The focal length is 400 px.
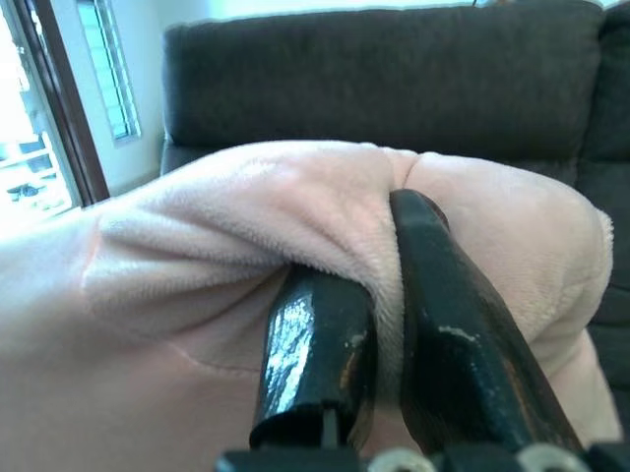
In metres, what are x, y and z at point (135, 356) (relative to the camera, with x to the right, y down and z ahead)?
(-0.039, 0.028, 0.086)

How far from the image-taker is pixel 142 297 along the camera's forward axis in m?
0.08

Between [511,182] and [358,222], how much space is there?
0.05m

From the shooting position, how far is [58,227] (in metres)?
0.10

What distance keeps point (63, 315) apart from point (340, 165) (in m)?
0.07

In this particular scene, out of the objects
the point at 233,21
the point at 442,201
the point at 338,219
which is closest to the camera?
the point at 338,219

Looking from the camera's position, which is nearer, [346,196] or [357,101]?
[346,196]

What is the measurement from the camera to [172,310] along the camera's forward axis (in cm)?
7.9

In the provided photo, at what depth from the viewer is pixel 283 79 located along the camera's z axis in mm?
586

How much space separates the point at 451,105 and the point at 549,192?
19.70 inches

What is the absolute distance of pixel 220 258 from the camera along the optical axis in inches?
2.71

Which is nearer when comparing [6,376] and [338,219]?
[338,219]

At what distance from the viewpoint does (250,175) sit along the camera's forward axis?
0.07 meters

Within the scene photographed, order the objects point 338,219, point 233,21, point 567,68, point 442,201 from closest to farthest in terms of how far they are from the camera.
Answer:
point 338,219 → point 442,201 → point 567,68 → point 233,21

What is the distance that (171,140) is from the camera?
0.71m

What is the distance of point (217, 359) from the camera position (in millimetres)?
82

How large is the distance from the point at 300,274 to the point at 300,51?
22.73 inches

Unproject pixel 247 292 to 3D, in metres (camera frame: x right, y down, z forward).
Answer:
(-0.013, 0.012, 0.075)

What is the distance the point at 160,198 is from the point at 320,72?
0.54 metres

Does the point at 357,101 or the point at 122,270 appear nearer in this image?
the point at 122,270

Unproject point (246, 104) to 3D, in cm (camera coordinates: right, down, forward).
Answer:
(-10.4, -19.3, 61.3)

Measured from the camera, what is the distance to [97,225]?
0.288 feet

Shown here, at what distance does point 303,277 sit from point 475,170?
2.33 inches
